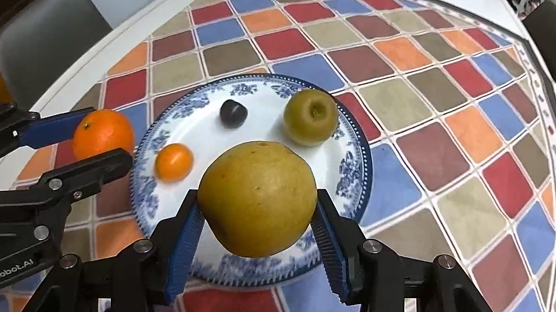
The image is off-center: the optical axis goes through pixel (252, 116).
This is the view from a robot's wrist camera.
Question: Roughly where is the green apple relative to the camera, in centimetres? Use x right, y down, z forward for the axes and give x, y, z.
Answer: [4.3, -0.6, 21.2]

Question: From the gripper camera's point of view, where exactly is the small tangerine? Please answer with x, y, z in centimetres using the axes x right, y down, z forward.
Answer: [-7.0, 3.2, 21.6]

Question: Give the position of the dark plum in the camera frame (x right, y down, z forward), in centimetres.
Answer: [-2.3, -1.1, 25.1]

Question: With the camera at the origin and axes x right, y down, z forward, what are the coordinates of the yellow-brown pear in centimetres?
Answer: [0.0, 2.9, 10.0]

